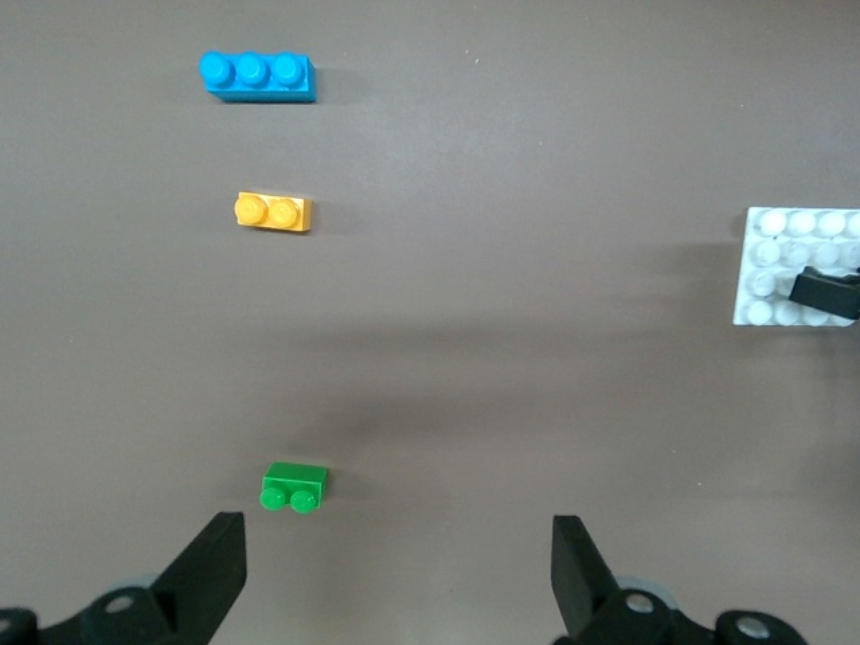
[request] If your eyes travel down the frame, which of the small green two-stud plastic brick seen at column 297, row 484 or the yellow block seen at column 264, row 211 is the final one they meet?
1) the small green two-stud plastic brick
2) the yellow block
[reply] 1
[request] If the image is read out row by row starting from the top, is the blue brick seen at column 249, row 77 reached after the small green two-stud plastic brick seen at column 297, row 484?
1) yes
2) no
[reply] 2
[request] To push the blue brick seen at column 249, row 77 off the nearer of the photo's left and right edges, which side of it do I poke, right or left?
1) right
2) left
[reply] 1
